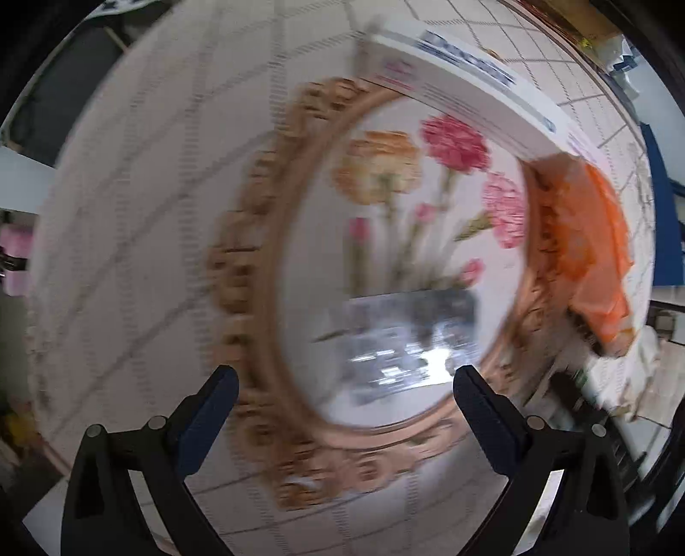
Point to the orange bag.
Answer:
(587, 239)

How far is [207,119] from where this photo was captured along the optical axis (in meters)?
0.176

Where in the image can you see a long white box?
[463, 94]

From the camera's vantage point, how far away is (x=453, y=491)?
209mm

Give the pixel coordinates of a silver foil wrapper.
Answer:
(407, 342)

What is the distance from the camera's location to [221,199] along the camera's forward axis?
0.590 feet

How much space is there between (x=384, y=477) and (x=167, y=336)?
0.226m

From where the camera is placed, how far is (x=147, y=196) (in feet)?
0.560

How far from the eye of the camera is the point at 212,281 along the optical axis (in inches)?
7.08

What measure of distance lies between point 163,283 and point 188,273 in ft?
0.083

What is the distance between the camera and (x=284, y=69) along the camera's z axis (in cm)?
18.3

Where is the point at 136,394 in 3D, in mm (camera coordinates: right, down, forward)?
(-195, 95, 171)

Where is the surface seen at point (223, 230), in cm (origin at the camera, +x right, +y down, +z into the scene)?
(-9.4, -4.6, 18.0)

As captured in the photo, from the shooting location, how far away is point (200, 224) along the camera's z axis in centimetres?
17.8

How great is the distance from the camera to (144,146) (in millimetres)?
169

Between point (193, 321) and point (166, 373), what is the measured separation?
2.22 inches

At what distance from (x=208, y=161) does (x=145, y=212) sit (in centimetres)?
7.2
